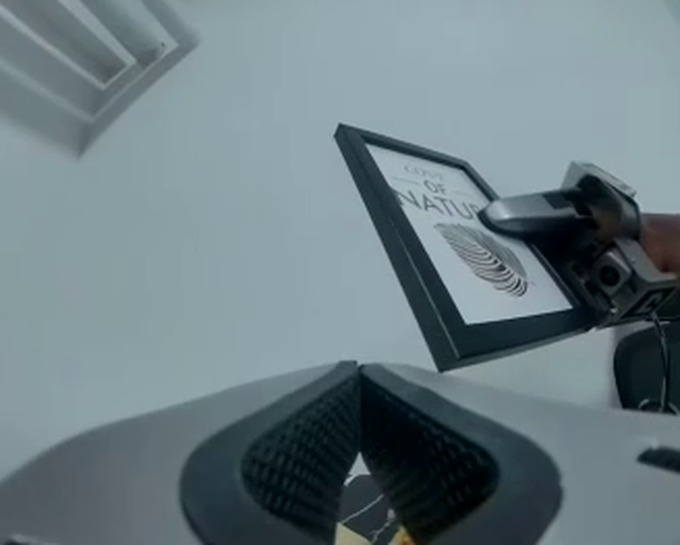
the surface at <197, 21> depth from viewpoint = 1031 mm.
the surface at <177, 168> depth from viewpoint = 943 mm.
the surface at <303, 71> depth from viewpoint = 887 mm.
